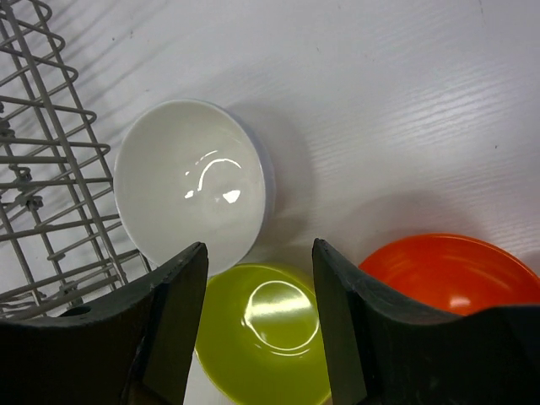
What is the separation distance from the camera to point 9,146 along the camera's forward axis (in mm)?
315

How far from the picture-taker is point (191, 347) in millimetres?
117

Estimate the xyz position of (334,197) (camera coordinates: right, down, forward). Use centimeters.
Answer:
(4.7, -0.6, 24.8)

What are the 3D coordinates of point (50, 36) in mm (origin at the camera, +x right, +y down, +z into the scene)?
(-200, -152, 298)

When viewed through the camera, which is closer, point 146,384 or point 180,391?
point 146,384

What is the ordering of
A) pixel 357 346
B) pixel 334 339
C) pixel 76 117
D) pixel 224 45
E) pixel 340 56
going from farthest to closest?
pixel 76 117 → pixel 224 45 → pixel 340 56 → pixel 334 339 → pixel 357 346

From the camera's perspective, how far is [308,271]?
0.862ft

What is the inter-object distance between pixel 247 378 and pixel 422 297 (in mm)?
146

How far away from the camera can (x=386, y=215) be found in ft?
0.779

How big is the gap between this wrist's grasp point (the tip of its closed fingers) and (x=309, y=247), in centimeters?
11.7

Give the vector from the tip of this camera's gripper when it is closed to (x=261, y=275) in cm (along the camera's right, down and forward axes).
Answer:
(-0.3, 3.6, 11.3)

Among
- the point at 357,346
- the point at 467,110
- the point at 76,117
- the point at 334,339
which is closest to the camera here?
the point at 357,346

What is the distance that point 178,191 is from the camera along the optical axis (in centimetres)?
28.1

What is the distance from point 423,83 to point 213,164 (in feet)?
0.544

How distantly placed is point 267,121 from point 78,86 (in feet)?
0.639

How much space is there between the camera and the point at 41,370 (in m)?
0.047

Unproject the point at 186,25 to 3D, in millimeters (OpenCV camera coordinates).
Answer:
(-70, -146, 269)

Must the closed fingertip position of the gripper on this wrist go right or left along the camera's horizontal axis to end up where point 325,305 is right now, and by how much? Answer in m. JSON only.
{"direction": "right", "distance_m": 0.024}

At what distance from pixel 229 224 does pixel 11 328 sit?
235mm

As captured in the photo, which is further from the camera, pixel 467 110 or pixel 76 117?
pixel 76 117

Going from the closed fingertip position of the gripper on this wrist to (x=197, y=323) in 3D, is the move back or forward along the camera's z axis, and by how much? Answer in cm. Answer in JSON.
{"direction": "back", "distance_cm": 2.4}

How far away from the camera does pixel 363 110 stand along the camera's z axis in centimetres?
23.4

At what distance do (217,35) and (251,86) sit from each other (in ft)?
0.165

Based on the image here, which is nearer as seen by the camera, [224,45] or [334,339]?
[334,339]

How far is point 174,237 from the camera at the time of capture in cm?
25.7

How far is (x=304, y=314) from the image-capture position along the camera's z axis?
263 millimetres

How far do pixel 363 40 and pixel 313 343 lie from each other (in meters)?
0.227
